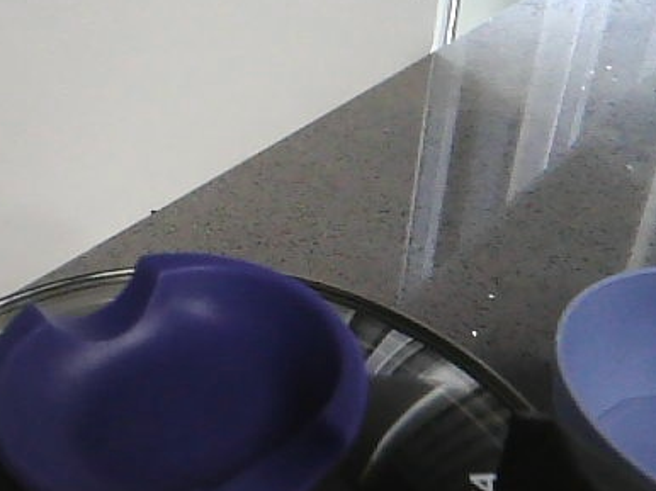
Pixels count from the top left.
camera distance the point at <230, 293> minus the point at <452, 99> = -523 mm
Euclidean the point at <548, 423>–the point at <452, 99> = 598 mm
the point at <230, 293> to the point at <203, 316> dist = 7 mm
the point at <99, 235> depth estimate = 477 mm
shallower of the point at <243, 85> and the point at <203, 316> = The point at <203, 316>
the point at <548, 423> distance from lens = 98 mm
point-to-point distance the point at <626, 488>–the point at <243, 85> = 477 mm
